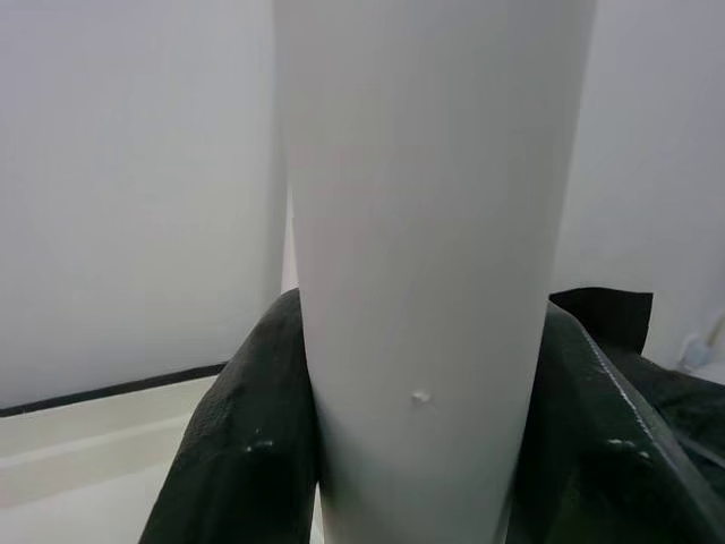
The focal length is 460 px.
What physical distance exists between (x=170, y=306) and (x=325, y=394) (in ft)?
1.235

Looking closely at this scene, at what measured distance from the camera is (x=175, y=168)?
370 mm

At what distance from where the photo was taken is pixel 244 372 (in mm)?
62

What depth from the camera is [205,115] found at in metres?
0.371

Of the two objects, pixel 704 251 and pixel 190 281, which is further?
pixel 704 251

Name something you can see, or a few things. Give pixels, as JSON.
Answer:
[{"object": "leg", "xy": [432, 262]}]

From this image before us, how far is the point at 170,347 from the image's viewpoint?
0.410m

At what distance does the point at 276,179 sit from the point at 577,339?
372 mm

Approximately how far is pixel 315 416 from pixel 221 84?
1.198 feet

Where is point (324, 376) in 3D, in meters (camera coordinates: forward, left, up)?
(0.061, 0.006, -0.014)

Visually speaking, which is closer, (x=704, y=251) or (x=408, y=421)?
(x=408, y=421)

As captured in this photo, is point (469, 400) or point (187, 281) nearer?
point (469, 400)

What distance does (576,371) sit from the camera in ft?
0.198

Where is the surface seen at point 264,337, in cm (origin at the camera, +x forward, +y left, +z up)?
(6.9, 1.5, -1.0)

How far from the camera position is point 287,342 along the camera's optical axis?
0.067 metres

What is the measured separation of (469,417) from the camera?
5.7 centimetres

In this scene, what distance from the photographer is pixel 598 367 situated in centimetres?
6.2

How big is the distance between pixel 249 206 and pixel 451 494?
14.78 inches
